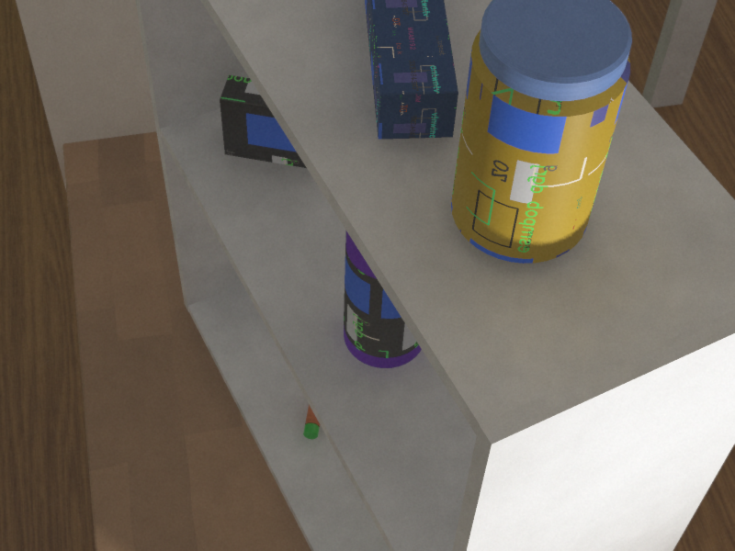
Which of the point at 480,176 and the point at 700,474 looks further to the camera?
the point at 700,474

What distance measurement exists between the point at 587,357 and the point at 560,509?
133 mm

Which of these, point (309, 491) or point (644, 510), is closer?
point (644, 510)

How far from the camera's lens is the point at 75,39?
4.312 feet

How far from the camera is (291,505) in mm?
1154

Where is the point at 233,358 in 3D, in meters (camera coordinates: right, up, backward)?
(-0.139, -0.086, -1.250)

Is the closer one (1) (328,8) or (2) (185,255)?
(1) (328,8)

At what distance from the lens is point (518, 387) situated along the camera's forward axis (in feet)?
1.963

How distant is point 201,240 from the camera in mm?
1214

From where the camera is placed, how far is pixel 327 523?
1144 millimetres

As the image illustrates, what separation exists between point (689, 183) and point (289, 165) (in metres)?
0.443

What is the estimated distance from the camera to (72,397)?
2.266 metres

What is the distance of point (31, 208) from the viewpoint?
8.308 feet

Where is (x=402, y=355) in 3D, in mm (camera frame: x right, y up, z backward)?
(27, -61, -916)

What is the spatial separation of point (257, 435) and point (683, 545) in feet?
3.889

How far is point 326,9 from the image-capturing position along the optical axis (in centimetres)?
75.9

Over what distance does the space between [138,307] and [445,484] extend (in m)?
0.540
